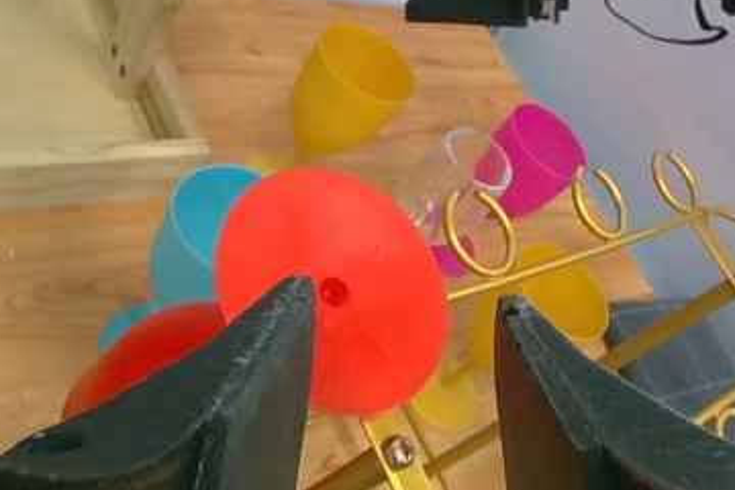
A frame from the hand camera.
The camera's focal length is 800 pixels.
Q: Work out how far the yellow cup at (x=339, y=103) is from the camera's viewpoint. Answer in mm.
A: I'd say 592 millimeters.
Q: How wide do my fingers need to spread to hold the yellow cup at (x=339, y=103) (mm)?
A: 76 millimeters or so.
Q: Measure the yellow cup at (x=339, y=103) for me, longest side. Answer in mm.
A: It's 108 millimeters long.
